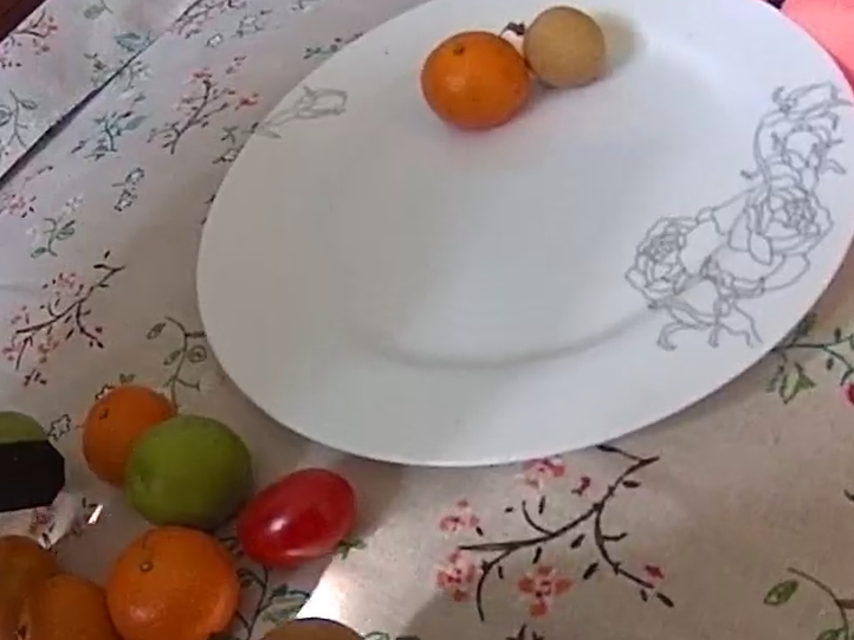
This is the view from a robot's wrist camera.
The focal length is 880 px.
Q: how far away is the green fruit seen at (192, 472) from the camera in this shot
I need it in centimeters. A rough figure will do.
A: 22 cm
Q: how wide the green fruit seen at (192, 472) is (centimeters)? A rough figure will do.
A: 3 cm
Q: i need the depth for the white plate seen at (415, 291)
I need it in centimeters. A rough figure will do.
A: 24 cm
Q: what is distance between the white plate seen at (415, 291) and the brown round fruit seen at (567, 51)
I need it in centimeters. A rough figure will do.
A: 9 cm
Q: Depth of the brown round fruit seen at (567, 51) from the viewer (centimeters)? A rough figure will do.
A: 24 cm
